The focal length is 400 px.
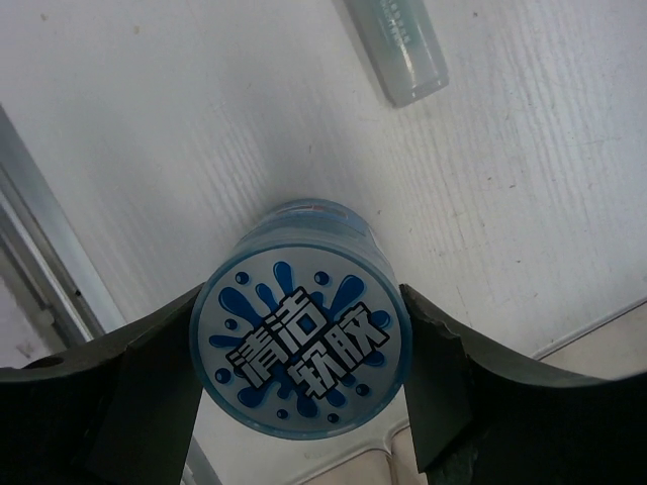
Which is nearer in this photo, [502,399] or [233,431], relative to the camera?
[502,399]

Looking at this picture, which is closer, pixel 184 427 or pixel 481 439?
pixel 481 439

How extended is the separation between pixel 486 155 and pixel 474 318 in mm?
75

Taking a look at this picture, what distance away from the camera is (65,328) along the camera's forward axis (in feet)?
0.654

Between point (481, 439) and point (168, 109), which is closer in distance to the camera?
point (481, 439)

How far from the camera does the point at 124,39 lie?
0.157 metres

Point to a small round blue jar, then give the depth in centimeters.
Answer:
(300, 349), 10.8 centimeters

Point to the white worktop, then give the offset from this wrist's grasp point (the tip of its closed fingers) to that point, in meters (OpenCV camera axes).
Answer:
(202, 121), offset (-0.044, -0.070, 0.016)

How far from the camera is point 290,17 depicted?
6.03 inches

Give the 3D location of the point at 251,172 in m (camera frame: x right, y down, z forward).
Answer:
(-0.031, -0.033, 0.170)

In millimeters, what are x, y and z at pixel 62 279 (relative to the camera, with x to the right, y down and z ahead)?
(-128, 15, 192)

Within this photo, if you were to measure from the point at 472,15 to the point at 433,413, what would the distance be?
14.5 cm

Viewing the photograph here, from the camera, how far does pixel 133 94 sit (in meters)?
0.163

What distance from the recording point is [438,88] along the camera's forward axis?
0.158 metres

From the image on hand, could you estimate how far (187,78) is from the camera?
16.1cm

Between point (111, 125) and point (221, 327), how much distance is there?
0.372 feet

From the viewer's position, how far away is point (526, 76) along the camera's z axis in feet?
0.512

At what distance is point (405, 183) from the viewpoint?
169 millimetres

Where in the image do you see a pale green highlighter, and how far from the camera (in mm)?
(396, 51), 155 mm

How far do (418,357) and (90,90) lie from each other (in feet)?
0.542
